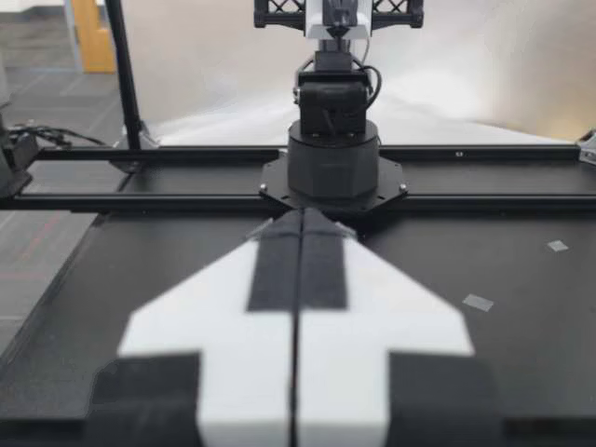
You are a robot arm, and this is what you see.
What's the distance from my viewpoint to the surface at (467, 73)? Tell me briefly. The distance between the lens and the surface at (467, 73) is 1.015m.
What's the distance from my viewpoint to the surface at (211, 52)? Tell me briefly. The distance between the lens and the surface at (211, 52) is 0.970m.
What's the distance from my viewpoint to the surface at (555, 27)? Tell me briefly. The distance between the lens and the surface at (555, 27) is 0.954m.
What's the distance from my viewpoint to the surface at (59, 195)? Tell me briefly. The distance between the lens and the surface at (59, 195) is 0.866m.
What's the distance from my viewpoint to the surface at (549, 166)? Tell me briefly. The distance between the lens and the surface at (549, 166) is 0.914m.
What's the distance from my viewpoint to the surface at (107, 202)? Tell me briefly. The distance between the lens and the surface at (107, 202) is 0.849m.
